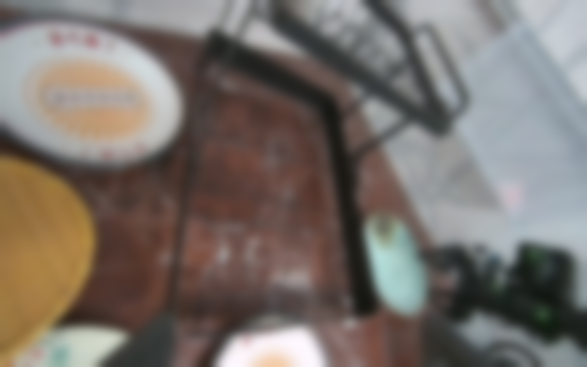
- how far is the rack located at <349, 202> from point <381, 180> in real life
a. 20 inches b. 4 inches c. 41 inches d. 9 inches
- d
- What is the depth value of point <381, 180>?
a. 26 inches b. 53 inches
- a
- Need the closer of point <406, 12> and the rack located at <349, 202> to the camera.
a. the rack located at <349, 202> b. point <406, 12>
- a
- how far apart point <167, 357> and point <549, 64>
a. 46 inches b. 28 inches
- b
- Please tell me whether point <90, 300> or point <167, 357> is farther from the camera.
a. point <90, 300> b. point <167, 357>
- a
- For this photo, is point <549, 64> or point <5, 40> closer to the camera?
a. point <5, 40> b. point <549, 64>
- a
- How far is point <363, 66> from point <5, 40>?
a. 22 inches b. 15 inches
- b
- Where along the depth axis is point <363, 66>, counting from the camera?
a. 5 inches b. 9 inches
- b
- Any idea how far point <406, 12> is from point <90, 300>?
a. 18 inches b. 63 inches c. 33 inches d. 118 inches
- c
